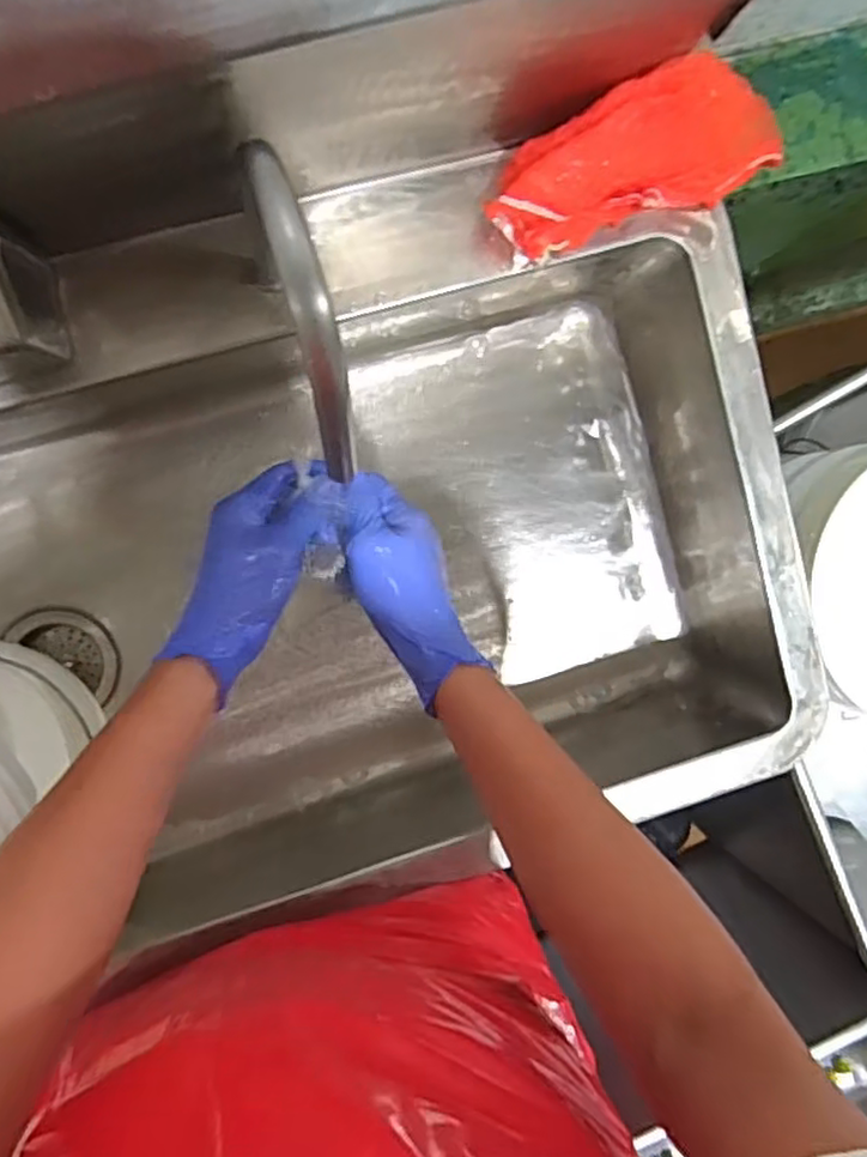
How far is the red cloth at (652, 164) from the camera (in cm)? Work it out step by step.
Opposite edges: (496, 228), (765, 100)
Physical span ≈ 21.5 cm
Apparent span = √((765 - 496)² + (228 - 100)²) = 298 px
Focal length ≈ 760 px
Distance = focal length × physical span / apparent span = 760 × 21.5 / 298 = 54.8 cm
